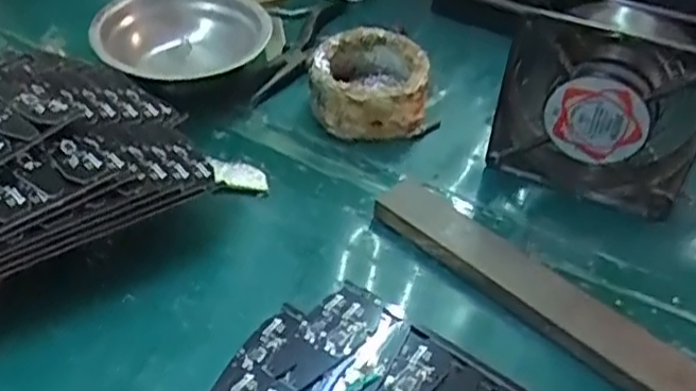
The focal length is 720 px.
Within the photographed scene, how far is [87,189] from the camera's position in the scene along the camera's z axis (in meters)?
0.378

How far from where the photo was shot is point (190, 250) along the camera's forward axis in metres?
0.427

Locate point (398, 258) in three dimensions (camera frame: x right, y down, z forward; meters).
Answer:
(0.030, 0.038, 0.429)

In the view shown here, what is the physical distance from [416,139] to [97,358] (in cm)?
25.5

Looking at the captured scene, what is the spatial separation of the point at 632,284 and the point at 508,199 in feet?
0.320

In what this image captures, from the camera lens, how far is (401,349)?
1.226 feet

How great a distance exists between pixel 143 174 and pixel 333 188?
12.4cm

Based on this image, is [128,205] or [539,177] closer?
[128,205]

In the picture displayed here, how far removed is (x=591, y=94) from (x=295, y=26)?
247 mm

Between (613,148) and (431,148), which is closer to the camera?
(613,148)

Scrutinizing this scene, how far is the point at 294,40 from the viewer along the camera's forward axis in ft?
1.811

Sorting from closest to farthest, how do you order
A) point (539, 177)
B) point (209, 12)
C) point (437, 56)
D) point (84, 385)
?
1. point (84, 385)
2. point (539, 177)
3. point (209, 12)
4. point (437, 56)

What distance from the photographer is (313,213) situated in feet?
1.459

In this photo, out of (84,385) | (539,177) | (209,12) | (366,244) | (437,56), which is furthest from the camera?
(437,56)

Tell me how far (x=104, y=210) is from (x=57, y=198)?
24mm

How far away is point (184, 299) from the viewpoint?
399 mm

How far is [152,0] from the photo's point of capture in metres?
0.530

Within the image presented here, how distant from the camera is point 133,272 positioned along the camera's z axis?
419mm

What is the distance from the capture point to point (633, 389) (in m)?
0.364

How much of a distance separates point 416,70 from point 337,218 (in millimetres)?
131

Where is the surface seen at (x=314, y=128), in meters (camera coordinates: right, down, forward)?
(-0.023, -0.047, 0.499)

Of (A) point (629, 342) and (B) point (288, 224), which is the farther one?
(B) point (288, 224)

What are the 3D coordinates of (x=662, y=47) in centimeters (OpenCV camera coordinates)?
(17.6, -8.3, 40.2)
